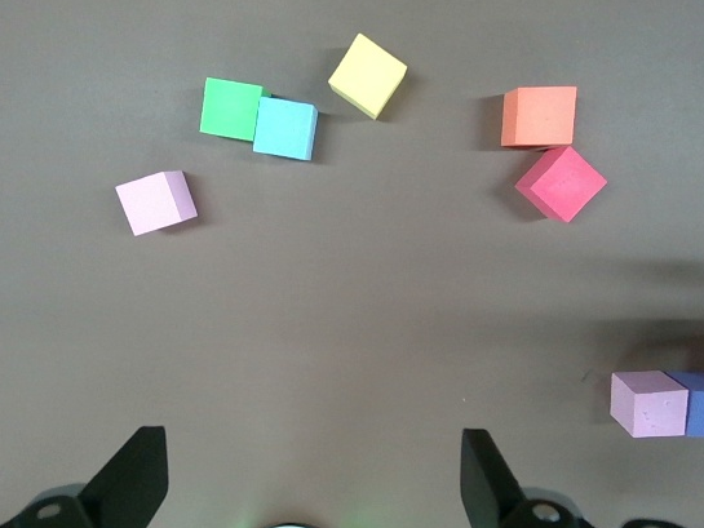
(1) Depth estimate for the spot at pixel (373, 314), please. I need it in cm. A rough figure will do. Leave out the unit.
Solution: 65
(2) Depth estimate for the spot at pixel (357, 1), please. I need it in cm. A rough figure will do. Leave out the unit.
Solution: 58
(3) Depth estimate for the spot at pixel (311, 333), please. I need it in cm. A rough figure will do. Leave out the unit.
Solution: 66
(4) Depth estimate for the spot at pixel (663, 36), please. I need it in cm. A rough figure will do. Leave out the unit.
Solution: 58
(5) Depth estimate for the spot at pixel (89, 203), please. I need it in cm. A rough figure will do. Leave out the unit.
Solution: 63
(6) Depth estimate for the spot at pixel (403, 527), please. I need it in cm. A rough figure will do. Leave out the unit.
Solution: 71
